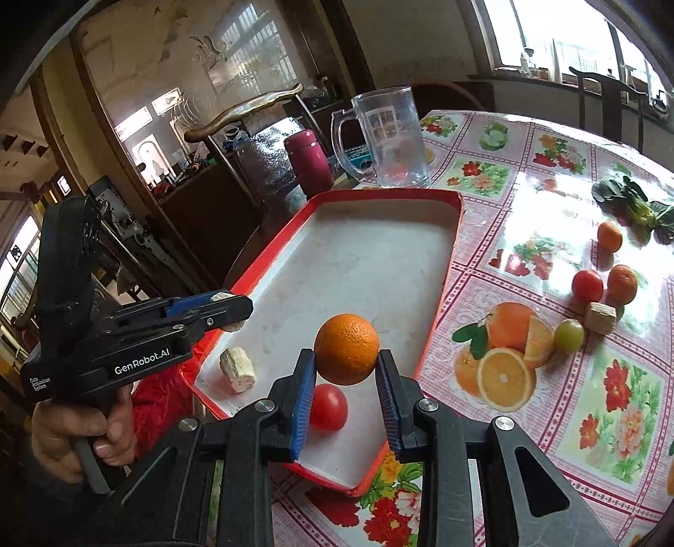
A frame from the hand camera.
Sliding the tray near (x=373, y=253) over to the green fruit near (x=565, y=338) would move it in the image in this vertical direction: down.
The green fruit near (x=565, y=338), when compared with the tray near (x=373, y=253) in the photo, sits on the right.
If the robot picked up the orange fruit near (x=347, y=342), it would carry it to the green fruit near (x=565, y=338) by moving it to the right in the frame.
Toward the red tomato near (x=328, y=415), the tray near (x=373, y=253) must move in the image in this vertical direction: down.
